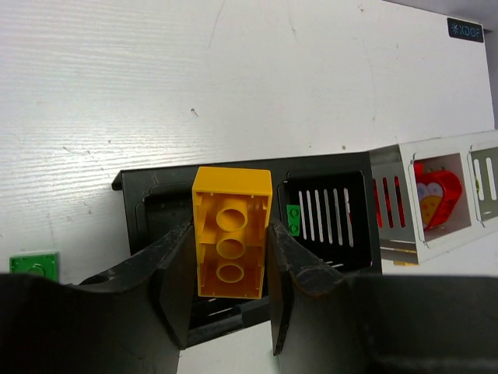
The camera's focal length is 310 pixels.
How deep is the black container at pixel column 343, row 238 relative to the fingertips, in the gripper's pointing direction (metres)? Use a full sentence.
Projected onto the approach axis, the distance from the fingertips to the black container at pixel column 343, row 238 comes to 0.055 metres.

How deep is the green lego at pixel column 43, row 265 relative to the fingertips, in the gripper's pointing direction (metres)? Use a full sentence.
Projected onto the approach axis, the distance from the fingertips to the green lego at pixel column 43, row 265 comes to 0.026 metres.

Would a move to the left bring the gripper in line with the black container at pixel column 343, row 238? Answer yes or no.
No.

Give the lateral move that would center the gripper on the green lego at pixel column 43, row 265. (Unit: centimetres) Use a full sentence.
The side offset from the fingertips to the green lego at pixel column 43, row 265 works out to 15.8 centimetres left.

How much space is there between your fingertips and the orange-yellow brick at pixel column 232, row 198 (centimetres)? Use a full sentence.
The distance separating the orange-yellow brick at pixel column 232, row 198 from the fingertips is 2.7 centimetres.

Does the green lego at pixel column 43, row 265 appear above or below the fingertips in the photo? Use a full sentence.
The green lego at pixel column 43, row 265 appears below the fingertips in the photo.

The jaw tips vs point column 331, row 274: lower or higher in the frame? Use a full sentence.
The jaw tips are higher in the frame.

